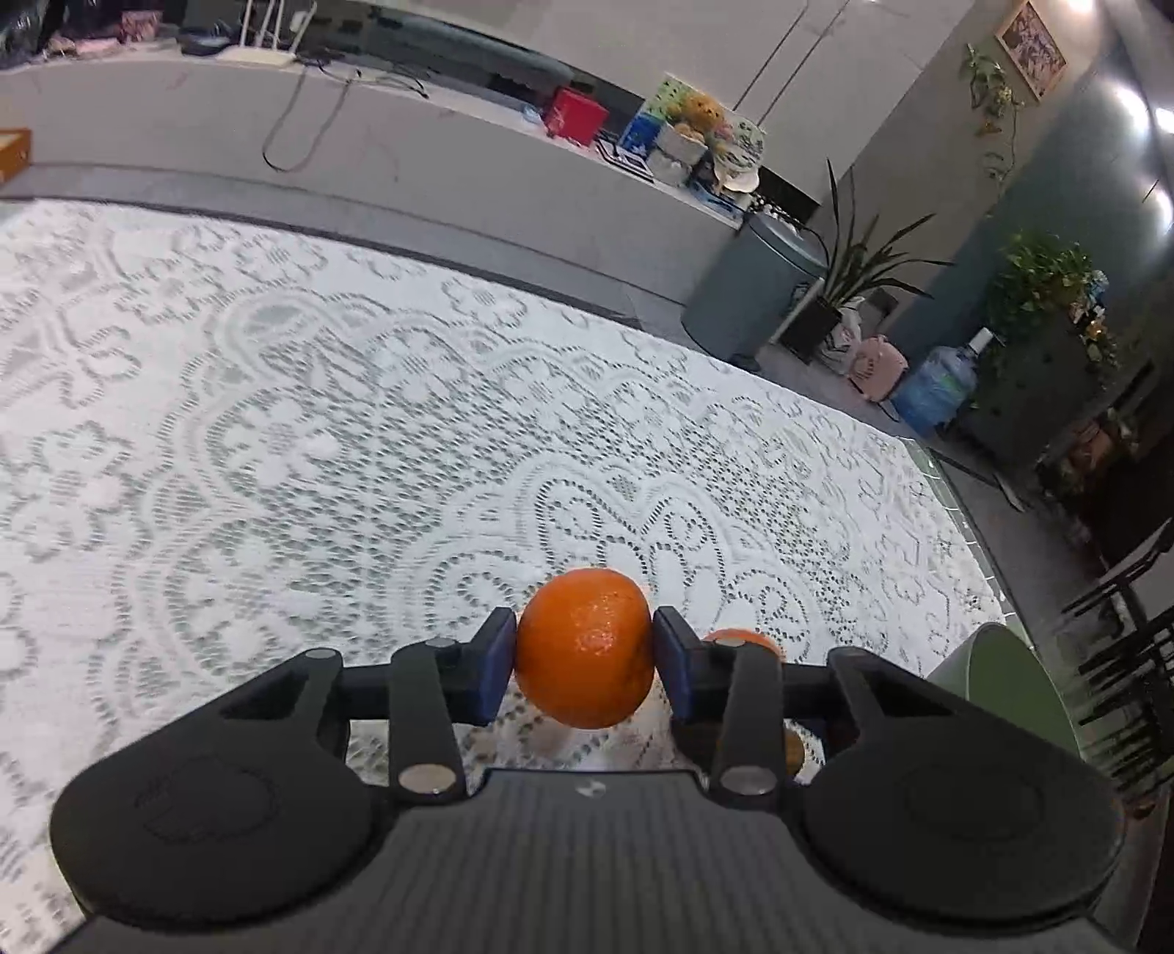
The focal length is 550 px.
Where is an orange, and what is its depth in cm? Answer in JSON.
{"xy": [585, 630], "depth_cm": 13.5}
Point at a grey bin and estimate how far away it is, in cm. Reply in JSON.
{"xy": [768, 266], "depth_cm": 128.0}
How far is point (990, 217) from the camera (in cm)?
164.5
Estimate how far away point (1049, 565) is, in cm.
232.5
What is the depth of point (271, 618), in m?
0.16
